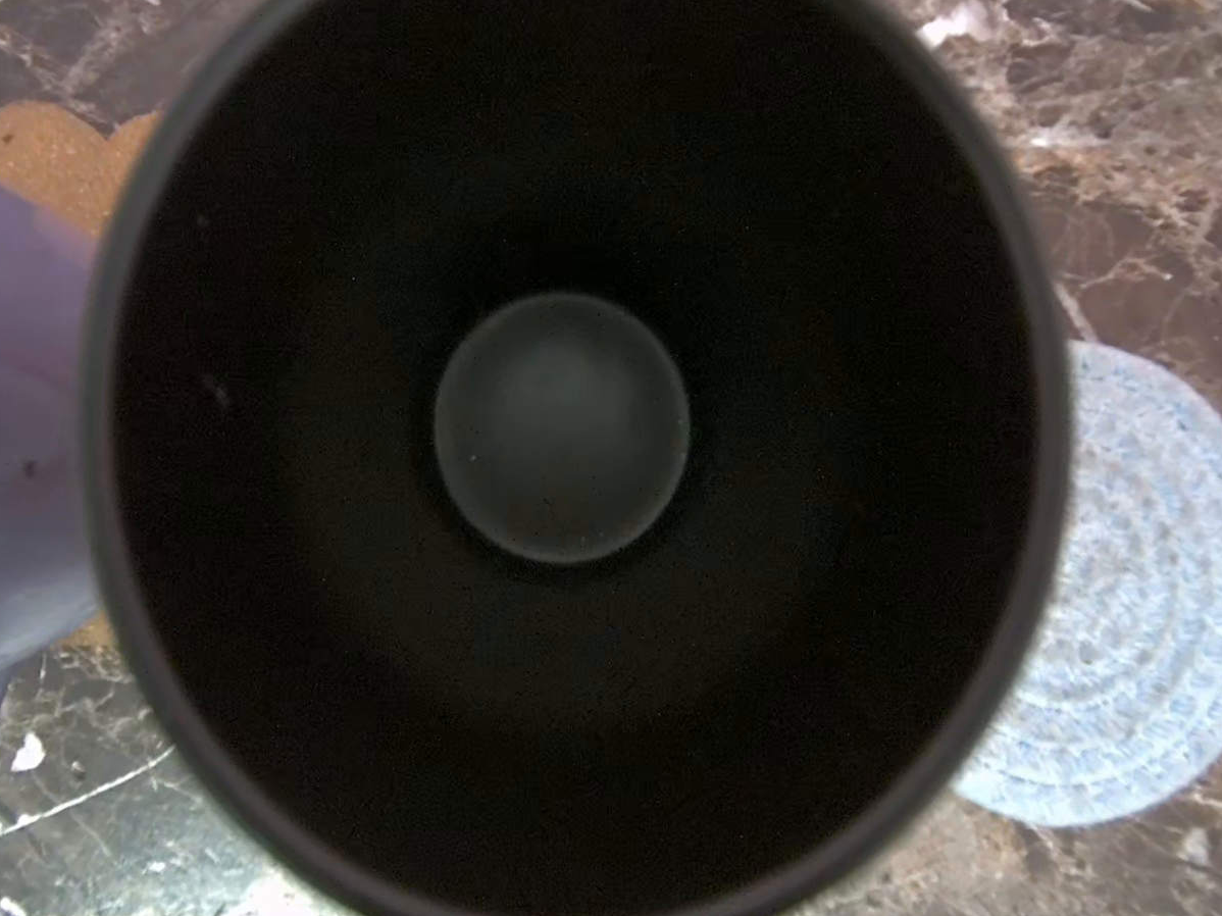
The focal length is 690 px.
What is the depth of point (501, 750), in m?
0.089
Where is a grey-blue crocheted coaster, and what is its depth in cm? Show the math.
Pixel: (1147, 667)
Edge pixels: (1085, 824), (1201, 397)
Apparent size = √((1201 - 1085)² + (824 - 397)²) = 442 px
Actual size ≈ 10.1 cm
Distance = focal length × actual size / apparent size = 690 × 10.1 / 442 = 15.8 cm
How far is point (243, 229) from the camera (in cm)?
7.5
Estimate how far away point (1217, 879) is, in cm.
16.9
